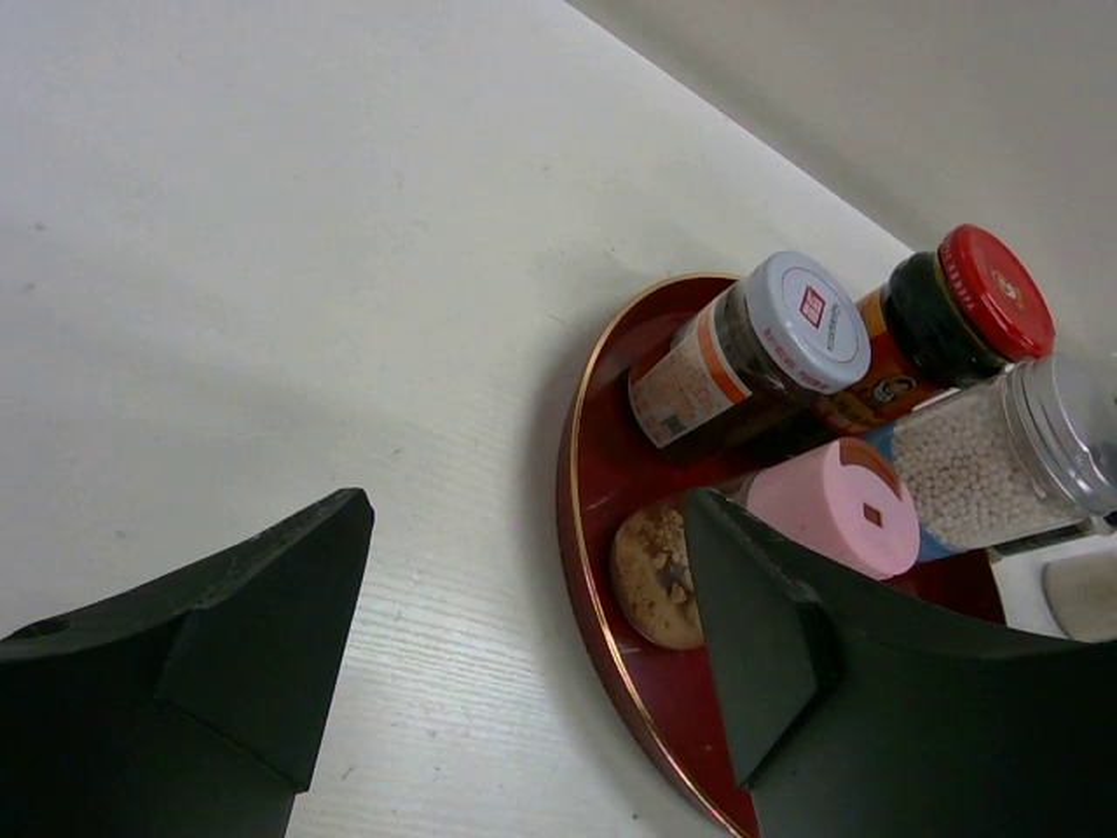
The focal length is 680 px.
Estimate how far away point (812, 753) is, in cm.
8.0
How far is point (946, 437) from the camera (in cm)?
25.2
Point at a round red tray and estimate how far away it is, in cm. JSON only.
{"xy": [611, 472], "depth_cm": 31.0}
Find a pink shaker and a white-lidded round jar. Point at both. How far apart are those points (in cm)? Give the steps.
Pink shaker: pixel (835, 498), depth ≈ 20.8 cm
White-lidded round jar: pixel (1006, 461), depth ≈ 23.2 cm
Difference in the image plane ≈ 7.1 cm
Depth difference = 23.2 - 20.8 = 2.4 cm
Distance = √(difference in the image plane² + depth difference²) = √(7.1² + 2.4²) = 7.5 cm
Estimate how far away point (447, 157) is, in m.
0.341
